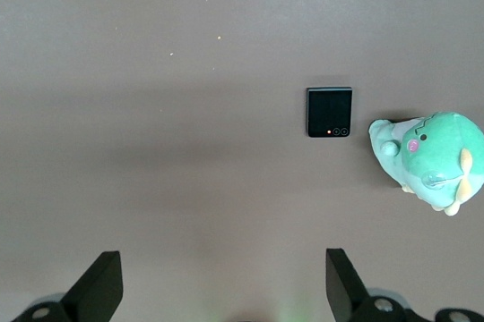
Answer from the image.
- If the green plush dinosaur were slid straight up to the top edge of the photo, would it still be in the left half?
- No
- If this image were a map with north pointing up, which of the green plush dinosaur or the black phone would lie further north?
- The black phone
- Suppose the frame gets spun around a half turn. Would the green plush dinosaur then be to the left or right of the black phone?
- Left
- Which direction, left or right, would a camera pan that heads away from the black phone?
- Left
